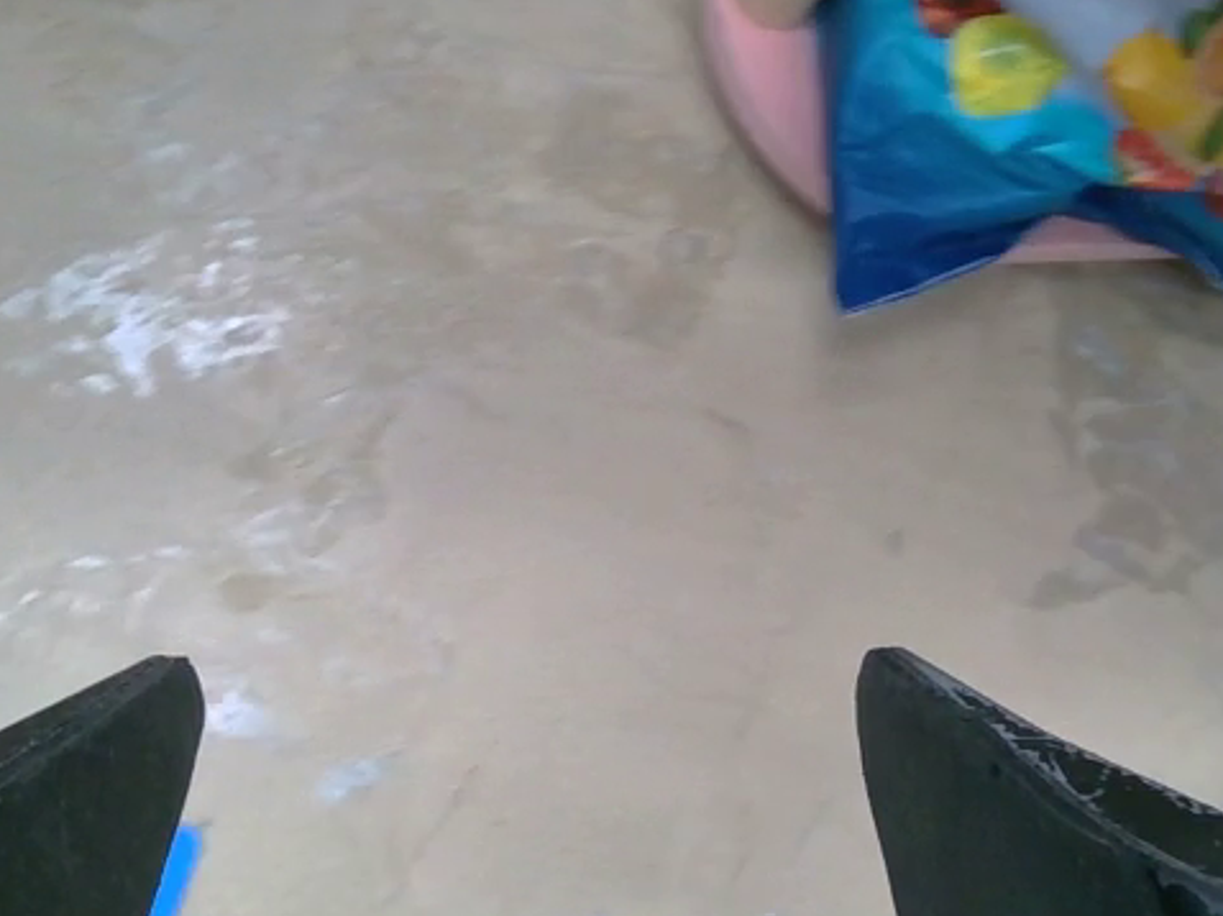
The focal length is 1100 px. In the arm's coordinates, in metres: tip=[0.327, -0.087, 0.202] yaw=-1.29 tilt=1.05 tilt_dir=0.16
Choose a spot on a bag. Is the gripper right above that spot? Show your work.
Bag: pixel (1070, 11)
Spot straight below the gripper: (423, 698)
Gap right in the picture ≈ 0.183 m
Gap up in the picture ≈ 0.204 m
Picture right, in the arm's axes = (cos(yaw), sin(yaw)) = (cos(-1.29), sin(-1.29)) = (0.277, -0.961)
Picture up, in the arm's axes = (-sin(yaw), cos(yaw)) = (0.961, 0.277)
Move = gap right × picture right + gap up × picture up = 0.183 × (0.277, -0.961) + 0.204 × (0.961, 0.277) = (0.247, -0.119) m
Goal = tip + move = (0.327, -0.087) + (0.247, -0.119) = (0.574, -0.206) m
Distance to move = √(0.247² + (-0.119)²) = 0.274 m
Lined up (within 0.02 m)? 0.274 ≥ 0.02, so no
